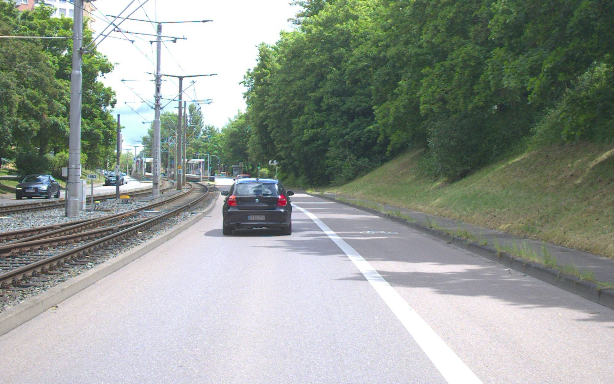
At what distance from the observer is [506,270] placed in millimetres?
17861

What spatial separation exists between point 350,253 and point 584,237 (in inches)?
173

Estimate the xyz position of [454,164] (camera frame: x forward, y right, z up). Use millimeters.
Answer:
(47293, 6447, 1002)

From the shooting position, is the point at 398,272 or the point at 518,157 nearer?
the point at 398,272

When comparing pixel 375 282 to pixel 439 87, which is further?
pixel 439 87

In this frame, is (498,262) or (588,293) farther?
(498,262)

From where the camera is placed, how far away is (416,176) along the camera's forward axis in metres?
64.2

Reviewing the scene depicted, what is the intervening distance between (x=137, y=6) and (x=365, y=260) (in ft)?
60.8

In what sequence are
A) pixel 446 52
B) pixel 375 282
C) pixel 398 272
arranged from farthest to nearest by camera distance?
pixel 446 52 > pixel 398 272 > pixel 375 282

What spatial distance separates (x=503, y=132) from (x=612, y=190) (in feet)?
80.1

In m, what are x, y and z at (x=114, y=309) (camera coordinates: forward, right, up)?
(12.21, -2.13, -1.35)

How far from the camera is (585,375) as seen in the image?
333 inches

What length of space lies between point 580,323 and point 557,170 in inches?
910

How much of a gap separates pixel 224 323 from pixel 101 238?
14518 millimetres

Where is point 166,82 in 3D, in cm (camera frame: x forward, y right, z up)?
(6718, -848, 641)

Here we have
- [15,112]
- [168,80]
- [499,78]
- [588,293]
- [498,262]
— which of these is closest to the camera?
[588,293]

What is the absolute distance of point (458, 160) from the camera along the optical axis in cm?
4597

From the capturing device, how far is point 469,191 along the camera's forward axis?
39560 millimetres

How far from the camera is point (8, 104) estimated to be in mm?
59958

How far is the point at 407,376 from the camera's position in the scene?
8260 millimetres

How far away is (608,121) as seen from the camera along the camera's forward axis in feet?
96.5

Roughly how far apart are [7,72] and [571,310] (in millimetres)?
51773

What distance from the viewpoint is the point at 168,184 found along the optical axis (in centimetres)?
6710
